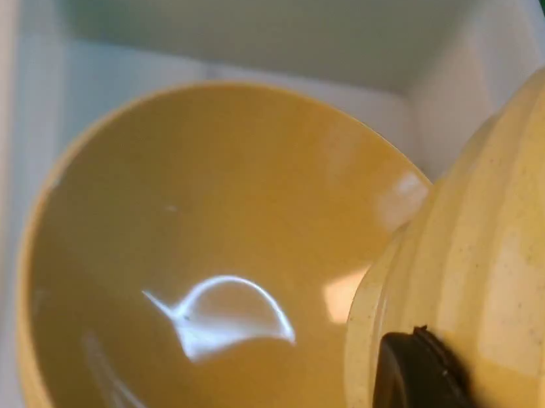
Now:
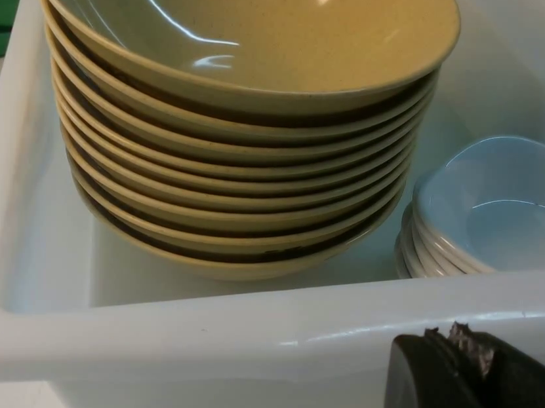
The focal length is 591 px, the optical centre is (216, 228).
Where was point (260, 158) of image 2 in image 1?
out of view
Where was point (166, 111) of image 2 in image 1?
out of view
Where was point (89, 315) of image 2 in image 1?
out of view
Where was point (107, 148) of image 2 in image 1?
out of view
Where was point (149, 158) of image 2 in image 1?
out of view
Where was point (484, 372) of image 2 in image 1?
on the gripper
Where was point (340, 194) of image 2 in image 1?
out of view
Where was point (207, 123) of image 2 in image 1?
out of view
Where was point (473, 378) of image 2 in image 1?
on the gripper
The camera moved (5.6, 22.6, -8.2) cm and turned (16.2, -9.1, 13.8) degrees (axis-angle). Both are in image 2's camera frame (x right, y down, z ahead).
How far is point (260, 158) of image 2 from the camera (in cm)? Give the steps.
In image 1: out of view, so can't triangulate
Estimated depth ≈ 27.1 cm
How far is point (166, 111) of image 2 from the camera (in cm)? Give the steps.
In image 1: out of view, so can't triangulate
Estimated depth ≈ 25.7 cm
